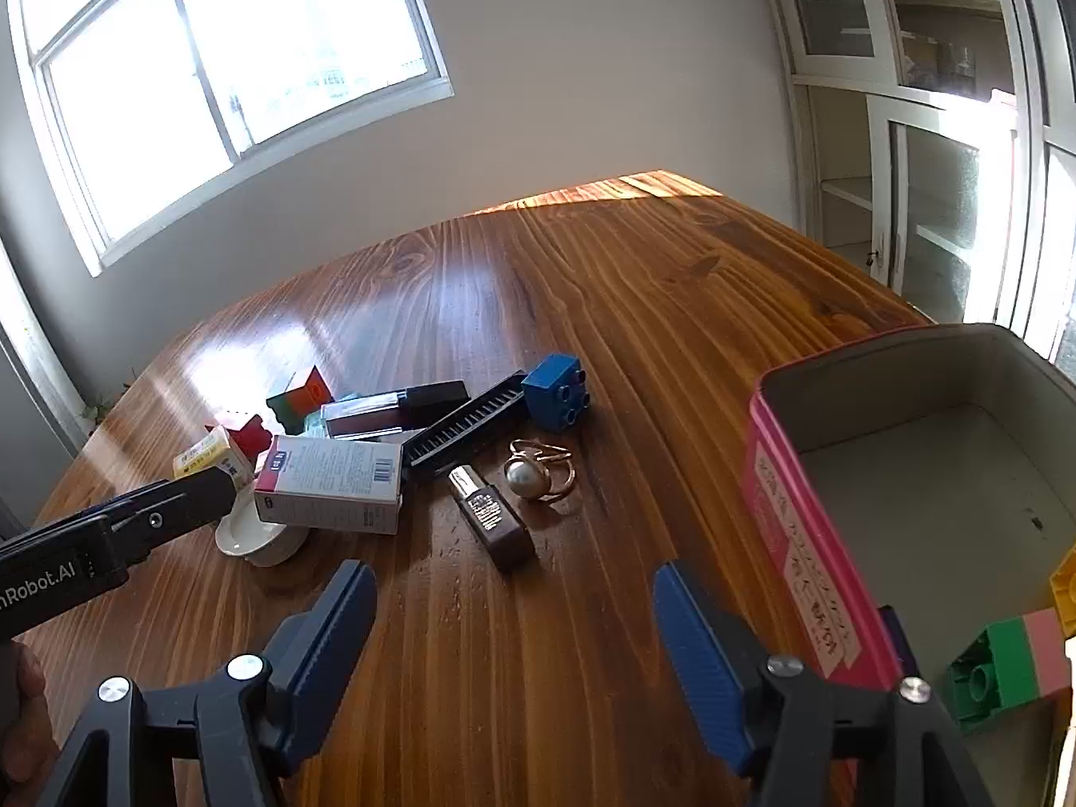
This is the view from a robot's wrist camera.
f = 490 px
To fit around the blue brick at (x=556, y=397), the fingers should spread 36mm.
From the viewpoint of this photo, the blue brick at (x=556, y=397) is 263mm away.
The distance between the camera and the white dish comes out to 248mm.
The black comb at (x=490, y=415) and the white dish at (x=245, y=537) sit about 159mm from each other.
